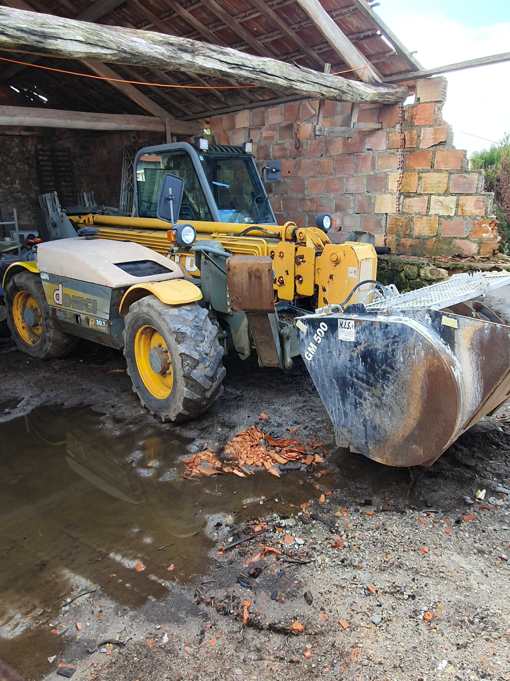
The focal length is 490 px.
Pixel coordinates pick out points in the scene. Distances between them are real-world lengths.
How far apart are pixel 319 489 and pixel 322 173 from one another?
17.8ft

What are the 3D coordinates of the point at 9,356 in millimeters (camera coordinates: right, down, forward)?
(-3117, 203, 6270)

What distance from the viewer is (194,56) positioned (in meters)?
4.75

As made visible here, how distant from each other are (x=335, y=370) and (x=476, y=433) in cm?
158

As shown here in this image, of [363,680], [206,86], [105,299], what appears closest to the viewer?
[363,680]

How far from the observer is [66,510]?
10.8 feet

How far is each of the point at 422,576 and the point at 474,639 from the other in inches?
16.1

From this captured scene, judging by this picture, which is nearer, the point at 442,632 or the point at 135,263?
the point at 442,632

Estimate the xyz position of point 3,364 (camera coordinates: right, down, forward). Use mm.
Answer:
(-3039, 294, 5980)

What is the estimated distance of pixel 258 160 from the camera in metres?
8.28

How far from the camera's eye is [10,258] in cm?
746

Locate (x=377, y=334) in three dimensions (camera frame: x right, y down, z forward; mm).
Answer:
(737, -39, 2967)

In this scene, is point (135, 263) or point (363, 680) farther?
point (135, 263)

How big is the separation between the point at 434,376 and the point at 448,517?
3.12 feet

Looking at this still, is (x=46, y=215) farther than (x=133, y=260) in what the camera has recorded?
Yes

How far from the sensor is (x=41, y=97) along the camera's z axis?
466 inches

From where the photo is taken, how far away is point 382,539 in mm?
2891

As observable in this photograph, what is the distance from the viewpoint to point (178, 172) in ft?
17.2

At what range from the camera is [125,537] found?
9.88 ft

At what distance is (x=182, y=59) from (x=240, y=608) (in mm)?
4547

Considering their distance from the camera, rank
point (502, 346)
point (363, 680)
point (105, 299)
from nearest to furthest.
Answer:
point (363, 680) < point (502, 346) < point (105, 299)

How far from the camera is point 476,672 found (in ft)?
6.76

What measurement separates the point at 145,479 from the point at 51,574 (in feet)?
3.20
